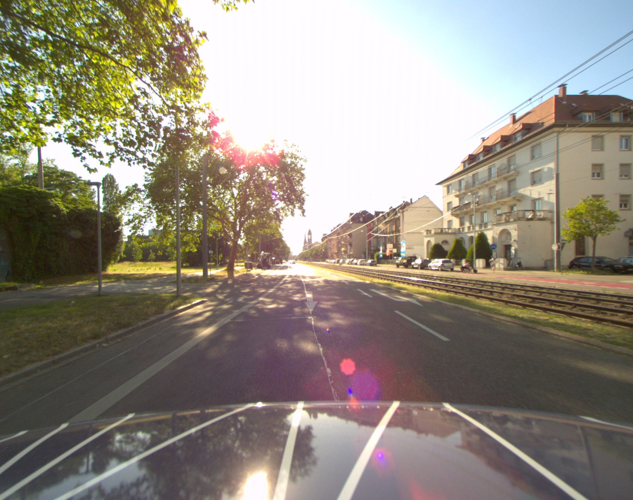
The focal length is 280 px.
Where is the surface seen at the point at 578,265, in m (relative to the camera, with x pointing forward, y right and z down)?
(29.97, 26.31, 1.61)

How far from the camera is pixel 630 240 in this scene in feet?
114

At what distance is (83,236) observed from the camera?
67.5 feet

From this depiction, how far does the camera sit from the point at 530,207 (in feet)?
121

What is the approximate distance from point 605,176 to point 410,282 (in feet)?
106

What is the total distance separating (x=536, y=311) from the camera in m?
8.26

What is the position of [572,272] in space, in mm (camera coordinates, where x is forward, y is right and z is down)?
(27543, 23611, 2134)

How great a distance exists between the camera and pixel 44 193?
677 inches

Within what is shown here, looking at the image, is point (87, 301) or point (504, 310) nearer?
point (504, 310)

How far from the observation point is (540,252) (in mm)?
33673

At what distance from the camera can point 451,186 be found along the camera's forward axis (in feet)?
179

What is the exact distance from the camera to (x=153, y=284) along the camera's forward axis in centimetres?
1754

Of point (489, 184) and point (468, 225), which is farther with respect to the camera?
point (468, 225)

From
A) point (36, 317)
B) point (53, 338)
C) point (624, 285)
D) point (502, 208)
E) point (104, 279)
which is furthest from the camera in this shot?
point (502, 208)

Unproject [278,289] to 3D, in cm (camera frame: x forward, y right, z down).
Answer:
(1605, -221, 230)

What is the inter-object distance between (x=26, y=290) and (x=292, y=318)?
14321mm

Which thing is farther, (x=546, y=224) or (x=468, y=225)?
(x=468, y=225)

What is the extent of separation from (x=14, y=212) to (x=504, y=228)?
45069mm

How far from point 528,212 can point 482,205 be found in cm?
816

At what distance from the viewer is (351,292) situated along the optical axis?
13.4 m

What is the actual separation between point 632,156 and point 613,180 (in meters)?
3.58

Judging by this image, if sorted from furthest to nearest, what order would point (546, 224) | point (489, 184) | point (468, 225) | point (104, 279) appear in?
1. point (468, 225)
2. point (489, 184)
3. point (546, 224)
4. point (104, 279)

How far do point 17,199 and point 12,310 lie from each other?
1155 centimetres
